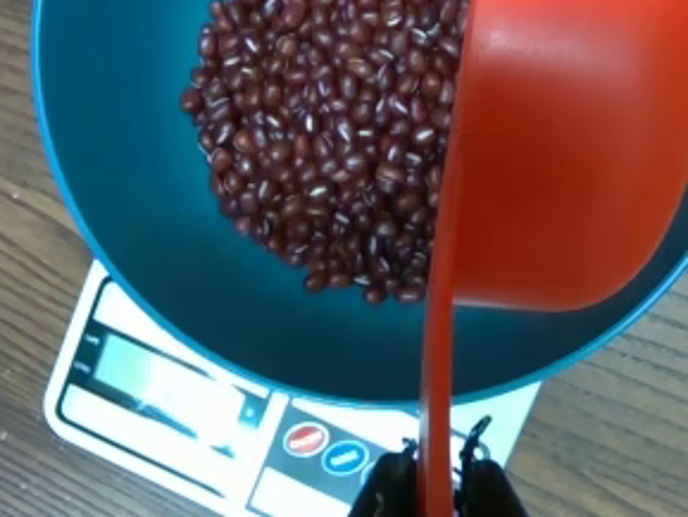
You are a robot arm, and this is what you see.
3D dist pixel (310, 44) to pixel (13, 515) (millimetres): 206
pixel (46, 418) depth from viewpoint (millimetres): 286
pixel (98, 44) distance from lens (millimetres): 203
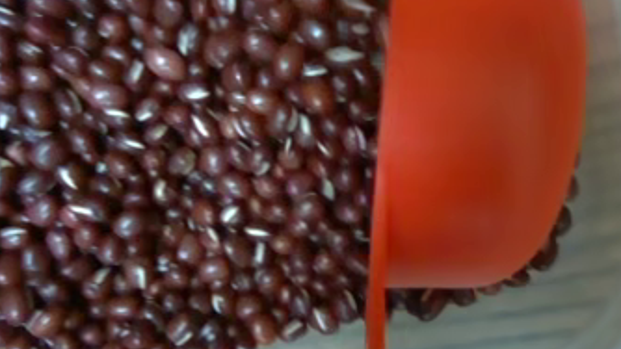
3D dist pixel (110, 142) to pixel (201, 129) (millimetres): 21
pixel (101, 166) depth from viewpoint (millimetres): 141
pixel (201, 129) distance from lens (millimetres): 135
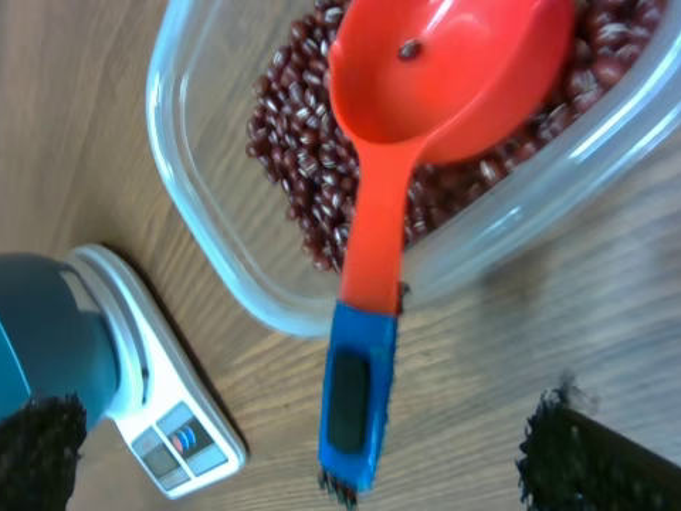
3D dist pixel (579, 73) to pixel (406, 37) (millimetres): 54
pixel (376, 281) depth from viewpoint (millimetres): 116
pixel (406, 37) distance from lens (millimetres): 147
